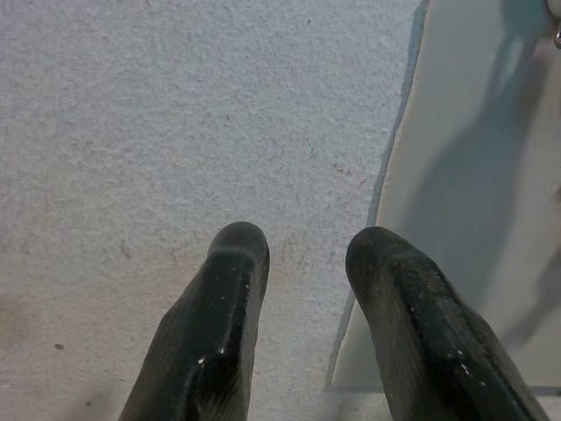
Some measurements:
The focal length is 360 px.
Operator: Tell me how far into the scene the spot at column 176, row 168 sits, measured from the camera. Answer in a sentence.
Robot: The distance from the camera to the spot at column 176, row 168 is 5.5 inches.
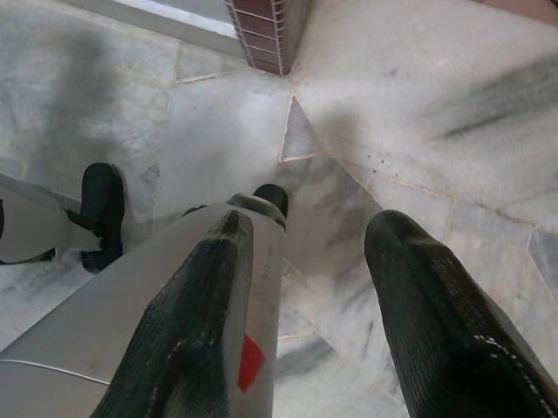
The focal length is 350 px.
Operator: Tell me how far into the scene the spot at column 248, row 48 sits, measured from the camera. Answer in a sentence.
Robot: The distance from the camera to the spot at column 248, row 48 is 20.7 inches.
